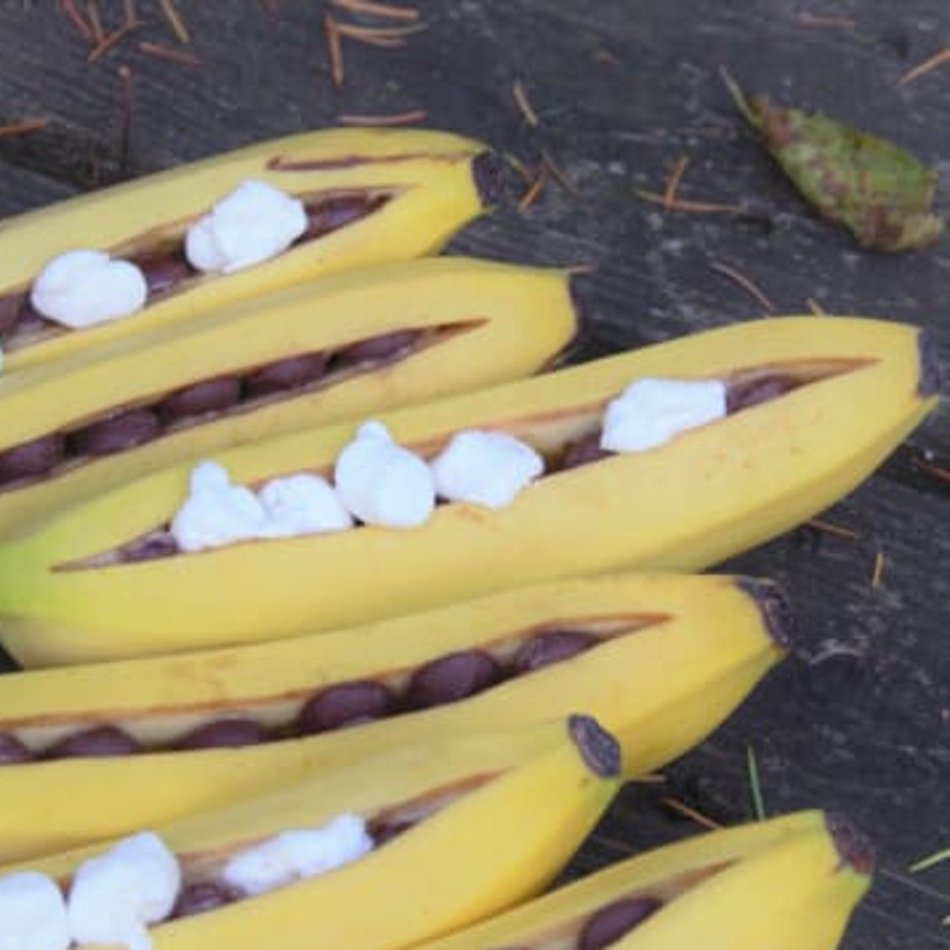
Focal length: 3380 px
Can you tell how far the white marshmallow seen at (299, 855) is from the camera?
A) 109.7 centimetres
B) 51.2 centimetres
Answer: B
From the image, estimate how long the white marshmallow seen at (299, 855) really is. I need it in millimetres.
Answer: 23 millimetres.
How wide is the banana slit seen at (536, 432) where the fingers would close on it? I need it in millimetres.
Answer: 12 millimetres.
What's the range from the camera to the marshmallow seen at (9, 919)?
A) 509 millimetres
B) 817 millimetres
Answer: A
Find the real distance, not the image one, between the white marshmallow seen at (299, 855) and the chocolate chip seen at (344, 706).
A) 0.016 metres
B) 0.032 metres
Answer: B
